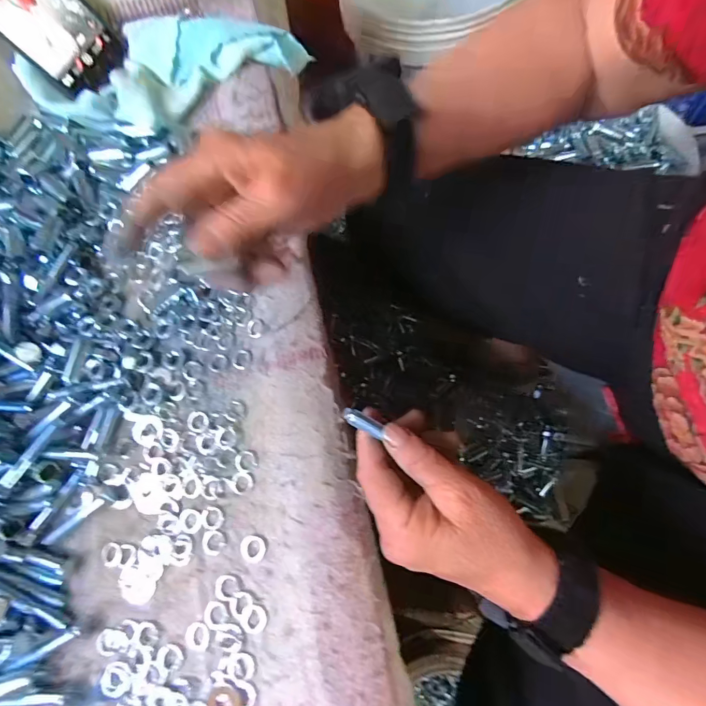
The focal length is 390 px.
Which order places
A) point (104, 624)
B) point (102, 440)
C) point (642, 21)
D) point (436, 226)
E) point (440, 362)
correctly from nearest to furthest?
1. point (642, 21)
2. point (104, 624)
3. point (102, 440)
4. point (436, 226)
5. point (440, 362)

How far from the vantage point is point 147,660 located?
0.783ft

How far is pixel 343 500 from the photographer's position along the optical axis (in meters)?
0.247

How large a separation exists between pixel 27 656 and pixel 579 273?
0.577 metres

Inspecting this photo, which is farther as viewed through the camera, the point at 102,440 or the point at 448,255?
the point at 448,255

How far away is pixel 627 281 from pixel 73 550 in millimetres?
559

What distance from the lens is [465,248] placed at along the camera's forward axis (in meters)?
0.481

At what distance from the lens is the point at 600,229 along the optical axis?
42.0cm

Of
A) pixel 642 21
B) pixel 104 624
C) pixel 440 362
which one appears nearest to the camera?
pixel 642 21

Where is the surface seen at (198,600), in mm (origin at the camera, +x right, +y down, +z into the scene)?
(-96, 154, 245)

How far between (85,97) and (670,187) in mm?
545

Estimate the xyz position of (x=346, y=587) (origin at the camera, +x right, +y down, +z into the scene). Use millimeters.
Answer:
(-4, 136, 229)

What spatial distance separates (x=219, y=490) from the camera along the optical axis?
10.35 inches

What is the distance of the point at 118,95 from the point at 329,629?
45.9 cm

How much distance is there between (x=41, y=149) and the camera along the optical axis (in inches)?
13.87

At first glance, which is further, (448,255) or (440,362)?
(440,362)

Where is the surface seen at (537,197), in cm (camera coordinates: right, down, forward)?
(19.8, -16.6, 42.2)

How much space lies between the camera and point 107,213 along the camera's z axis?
33.3cm

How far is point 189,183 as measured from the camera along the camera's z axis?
20.5 centimetres

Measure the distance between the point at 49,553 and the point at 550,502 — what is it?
66.3 cm

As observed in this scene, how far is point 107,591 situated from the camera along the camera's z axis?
256 mm

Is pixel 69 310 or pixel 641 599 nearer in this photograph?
pixel 641 599

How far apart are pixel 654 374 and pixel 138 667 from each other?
411mm
